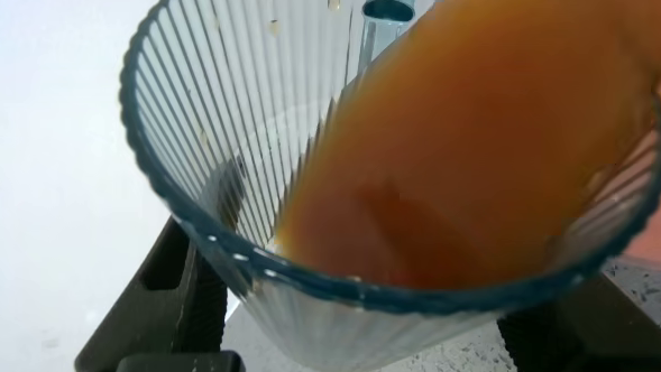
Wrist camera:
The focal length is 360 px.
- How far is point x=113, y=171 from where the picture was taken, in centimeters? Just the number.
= 29.8
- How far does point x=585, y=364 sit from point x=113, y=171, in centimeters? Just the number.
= 32.8
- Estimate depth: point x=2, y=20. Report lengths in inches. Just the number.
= 8.0
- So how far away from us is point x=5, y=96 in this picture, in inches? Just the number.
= 9.1
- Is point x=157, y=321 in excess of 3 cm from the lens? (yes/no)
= yes
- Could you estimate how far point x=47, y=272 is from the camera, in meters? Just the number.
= 0.360
